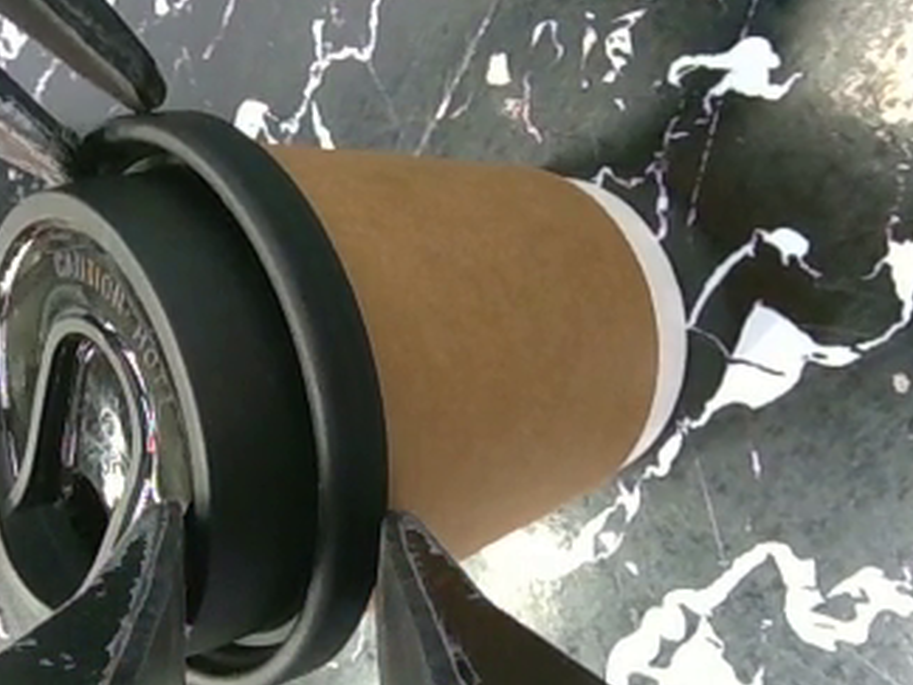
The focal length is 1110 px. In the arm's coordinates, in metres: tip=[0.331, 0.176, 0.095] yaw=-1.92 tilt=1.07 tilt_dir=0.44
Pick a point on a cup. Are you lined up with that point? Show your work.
Cup: at (488, 334)
Going straight down, the gripper lands at: (546, 462)
Error right in the image ≈ 0.005 m, ignoring height (the point only appears left of the landing spot because of the viewpoint)
Error up in the image ≈ 0.023 m
Image right, in the arm's axes = (cos(yaw), sin(yaw)) = (cos(-1.92), sin(-1.92)) = (-0.342, -0.940)
Image up, in the arm's axes = (-sin(yaw), cos(yaw)) = (0.940, -0.342)
Move = error right * image right + error up * image up = 0.005 * (-0.342, -0.940) + 0.023 * (0.940, -0.342) = (0.020, -0.013) m
Target = tip + move = (0.331, 0.176) + (0.020, -0.013) = (0.351, 0.163) m
Length of the move = sqrt(0.020^2 + (-0.013)^2) = 0.024 m
Lined up (within 0.02 m)? 0.024 >= 0.02, so no
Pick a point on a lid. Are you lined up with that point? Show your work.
Lid: at (238, 407)
Going straight down, the gripper lands at: (546, 462)
Error right in the image ≈ 0.004 m
Error up in the image ≈ 0.018 m
Image right, in the arm's axes = (cos(yaw), sin(yaw)) = (cos(-1.92), sin(-1.92)) = (-0.342, -0.940)
Image up, in the arm's axes = (-sin(yaw), cos(yaw)) = (0.940, -0.342)
Move = error right * image right + error up * image up = 0.004 * (-0.342, -0.940) + 0.018 * (0.940, -0.342) = (0.016, -0.010) m
Target = tip + move = (0.331, 0.176) + (0.016, -0.010) = (0.347, 0.166) m
Length of the move = sqrt(0.016^2 + (-0.010)^2) = 0.019 m
Lined up (within 0.02 m)? 0.019 < 0.02, so yes
